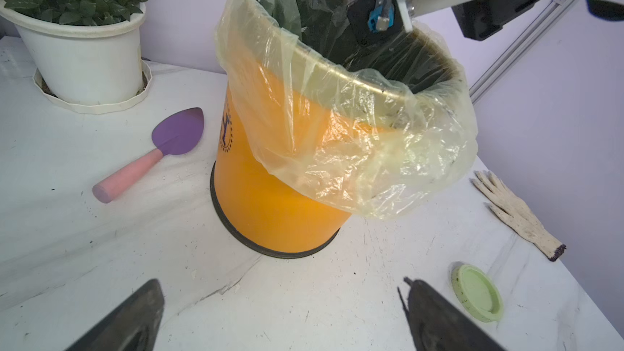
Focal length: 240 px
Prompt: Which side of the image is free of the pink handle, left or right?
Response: right

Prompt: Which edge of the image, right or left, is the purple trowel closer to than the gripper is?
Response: left

